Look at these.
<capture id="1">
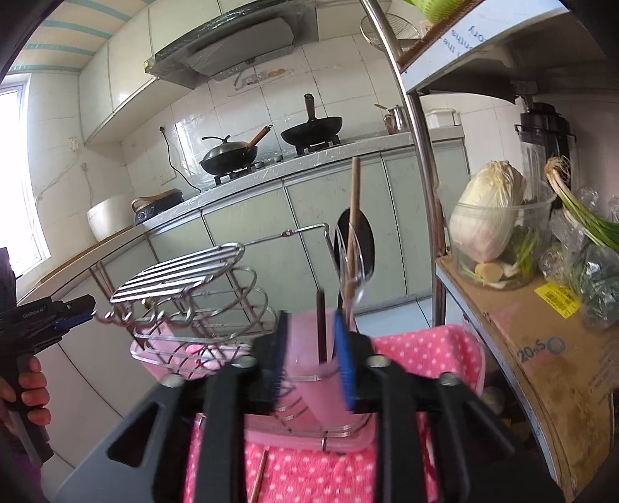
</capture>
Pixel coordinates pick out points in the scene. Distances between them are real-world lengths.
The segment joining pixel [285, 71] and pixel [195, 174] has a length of 913 millimeters.
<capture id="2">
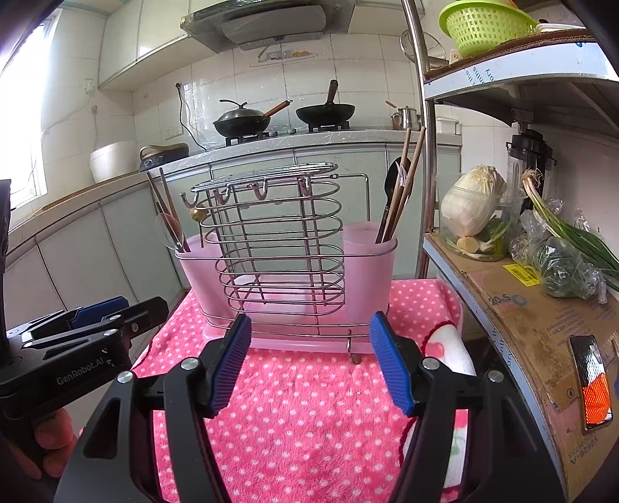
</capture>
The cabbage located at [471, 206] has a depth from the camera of 389 millimeters.
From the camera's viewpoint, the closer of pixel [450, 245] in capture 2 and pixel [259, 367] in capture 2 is pixel [259, 367] in capture 2.
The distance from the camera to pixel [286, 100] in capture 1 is 1235 millimeters.
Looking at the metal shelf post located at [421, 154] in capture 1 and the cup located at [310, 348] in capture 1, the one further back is the metal shelf post.
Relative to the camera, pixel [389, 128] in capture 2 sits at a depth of 1342 millimeters.
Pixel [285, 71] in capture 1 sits 1152 millimeters from the camera.
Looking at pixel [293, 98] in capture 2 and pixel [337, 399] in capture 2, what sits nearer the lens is pixel [337, 399] in capture 2.
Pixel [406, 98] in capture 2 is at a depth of 1236 millimeters.
